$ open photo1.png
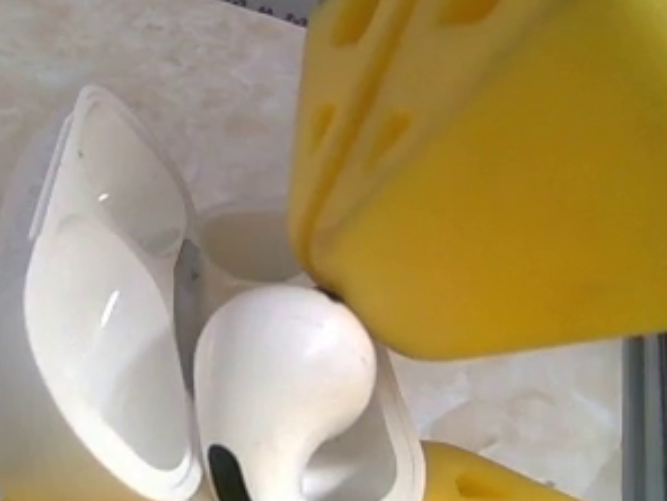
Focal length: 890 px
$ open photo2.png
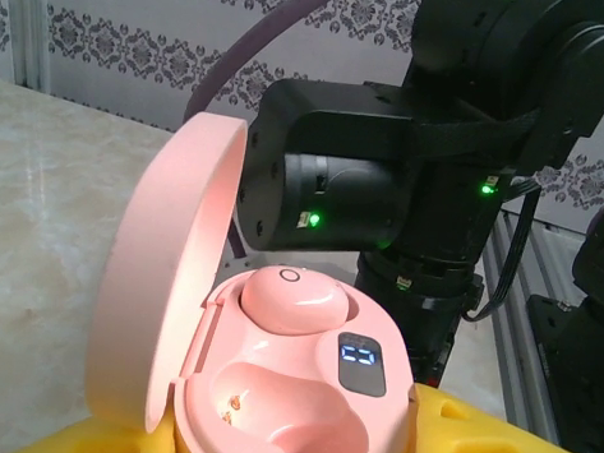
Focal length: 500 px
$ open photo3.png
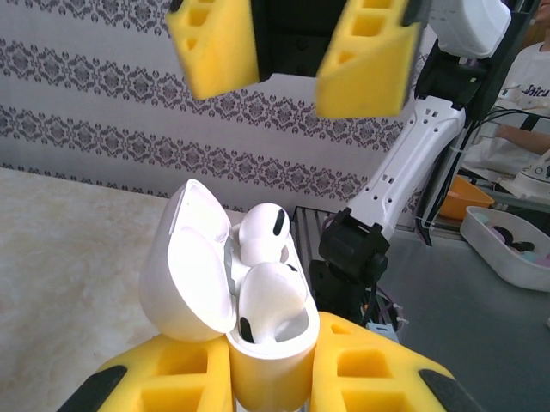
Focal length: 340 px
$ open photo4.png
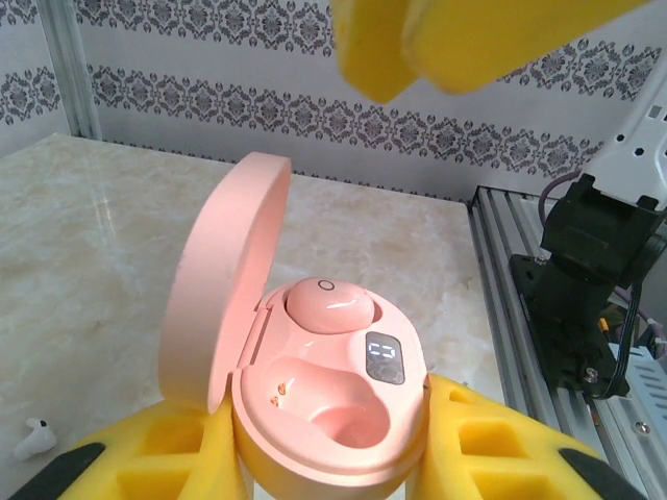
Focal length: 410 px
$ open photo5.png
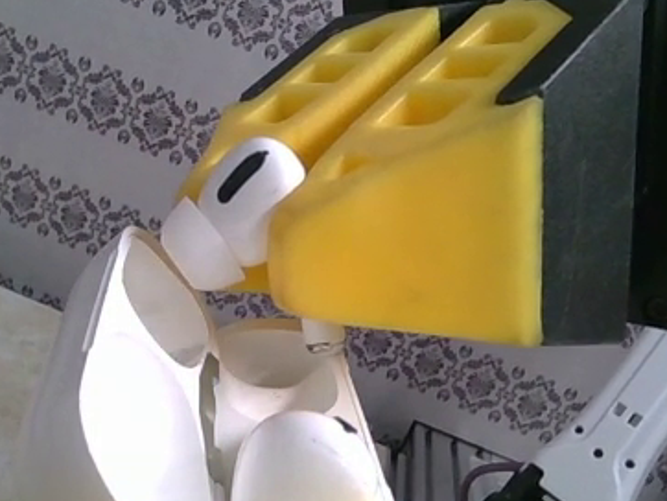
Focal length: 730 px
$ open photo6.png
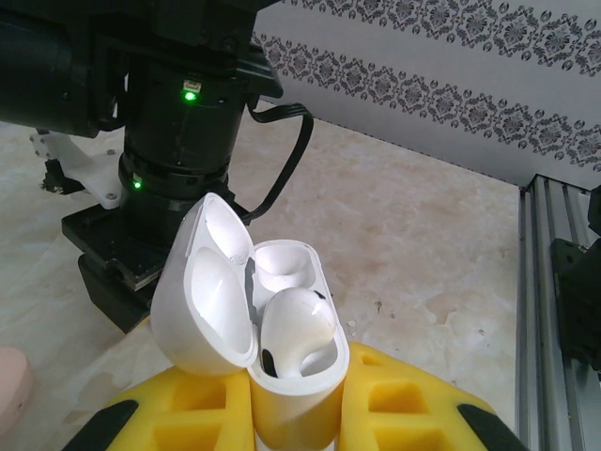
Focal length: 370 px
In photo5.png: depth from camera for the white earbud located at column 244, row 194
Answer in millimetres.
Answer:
99 mm
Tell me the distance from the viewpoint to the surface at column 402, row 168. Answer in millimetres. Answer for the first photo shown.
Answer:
67 mm
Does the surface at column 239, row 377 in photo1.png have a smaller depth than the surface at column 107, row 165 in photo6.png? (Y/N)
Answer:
Y
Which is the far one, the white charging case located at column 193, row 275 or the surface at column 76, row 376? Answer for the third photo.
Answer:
the surface at column 76, row 376
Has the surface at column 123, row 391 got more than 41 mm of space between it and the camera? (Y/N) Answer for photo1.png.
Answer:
Y
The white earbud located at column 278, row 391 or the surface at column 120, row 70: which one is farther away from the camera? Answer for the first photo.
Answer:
the surface at column 120, row 70
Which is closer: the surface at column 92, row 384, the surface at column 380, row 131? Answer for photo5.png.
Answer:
the surface at column 92, row 384
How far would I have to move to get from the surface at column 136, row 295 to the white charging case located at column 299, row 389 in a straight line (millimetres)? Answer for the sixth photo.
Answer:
183 mm
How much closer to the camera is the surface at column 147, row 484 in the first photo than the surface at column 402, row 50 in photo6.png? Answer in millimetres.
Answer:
589 mm
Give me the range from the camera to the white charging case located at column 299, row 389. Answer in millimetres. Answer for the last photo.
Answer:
68 mm
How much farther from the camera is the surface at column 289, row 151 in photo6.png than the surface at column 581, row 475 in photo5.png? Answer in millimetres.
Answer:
156 mm
